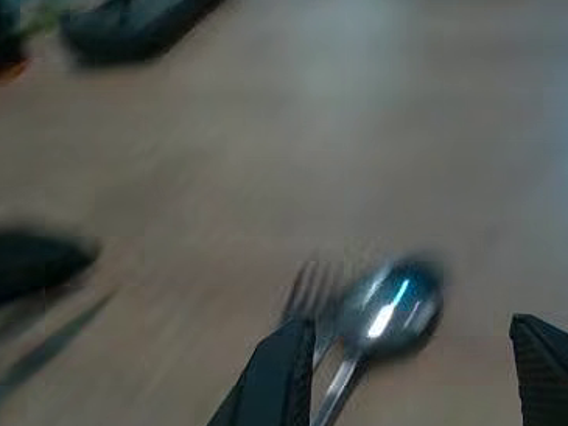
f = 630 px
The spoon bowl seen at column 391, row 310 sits 9 in from the camera.
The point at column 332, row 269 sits 11 in from the camera.
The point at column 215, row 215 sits 13 in from the camera.
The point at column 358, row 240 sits 12 in from the camera.
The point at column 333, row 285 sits 11 in from the camera.
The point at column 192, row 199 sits 14 in from the camera.
